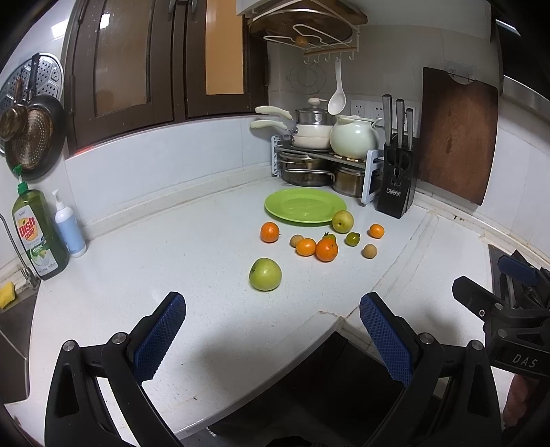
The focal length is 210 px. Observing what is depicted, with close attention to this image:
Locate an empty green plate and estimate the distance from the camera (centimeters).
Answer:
[303, 206], 58.4 centimeters

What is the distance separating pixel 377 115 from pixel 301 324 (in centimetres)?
72.8

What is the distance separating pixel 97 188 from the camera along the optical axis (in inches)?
17.32

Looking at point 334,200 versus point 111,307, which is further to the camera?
point 334,200

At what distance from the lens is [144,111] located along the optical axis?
19.33 inches

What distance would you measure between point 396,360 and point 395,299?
0.282 meters

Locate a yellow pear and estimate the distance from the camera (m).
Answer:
(343, 221), 0.447 m

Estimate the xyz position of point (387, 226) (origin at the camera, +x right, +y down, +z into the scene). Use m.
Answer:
(0.301, -0.017, 0.495)

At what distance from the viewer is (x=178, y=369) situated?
0.204m

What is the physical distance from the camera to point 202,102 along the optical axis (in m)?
0.605

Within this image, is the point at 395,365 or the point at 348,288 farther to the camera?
the point at 348,288

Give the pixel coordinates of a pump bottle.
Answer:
(69,227)

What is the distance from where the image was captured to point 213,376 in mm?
202

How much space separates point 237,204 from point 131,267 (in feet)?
1.147

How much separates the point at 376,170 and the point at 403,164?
0.126 m

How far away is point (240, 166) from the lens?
750 mm

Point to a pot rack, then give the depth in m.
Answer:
(320, 151), 0.658 m

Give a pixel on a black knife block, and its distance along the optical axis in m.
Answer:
[397,179], 0.497 m

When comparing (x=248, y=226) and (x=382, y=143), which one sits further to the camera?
(x=382, y=143)

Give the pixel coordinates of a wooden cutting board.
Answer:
[457,134]

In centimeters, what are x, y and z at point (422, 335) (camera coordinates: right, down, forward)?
(6.2, 4.2, 6.3)

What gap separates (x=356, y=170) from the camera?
2.000 ft

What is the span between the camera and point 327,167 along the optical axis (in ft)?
2.328
